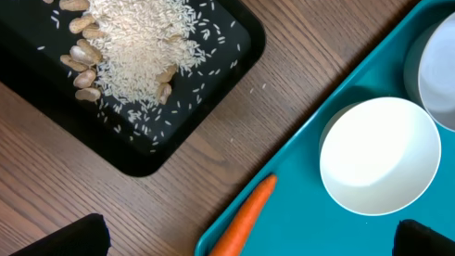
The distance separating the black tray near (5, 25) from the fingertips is 0.32 meters.
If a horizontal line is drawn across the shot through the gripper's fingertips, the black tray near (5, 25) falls above it.
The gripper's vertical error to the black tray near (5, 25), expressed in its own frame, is 0.03 meters up.
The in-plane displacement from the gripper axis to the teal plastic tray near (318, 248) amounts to 0.08 meters to the right and 0.22 meters down.
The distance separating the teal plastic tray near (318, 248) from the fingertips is 0.30 meters.
